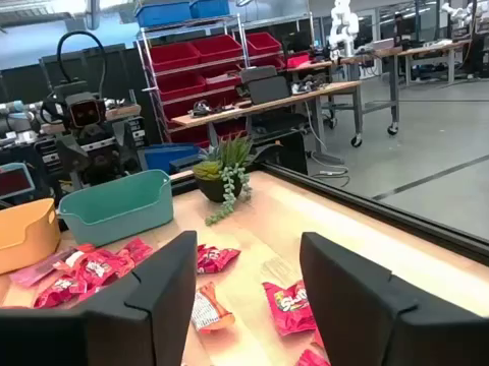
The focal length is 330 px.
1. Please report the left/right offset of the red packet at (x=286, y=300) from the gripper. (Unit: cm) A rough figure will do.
right: 6
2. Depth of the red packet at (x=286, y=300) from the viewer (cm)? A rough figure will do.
34
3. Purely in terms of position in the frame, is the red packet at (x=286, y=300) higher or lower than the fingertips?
lower
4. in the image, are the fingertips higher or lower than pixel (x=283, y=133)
lower
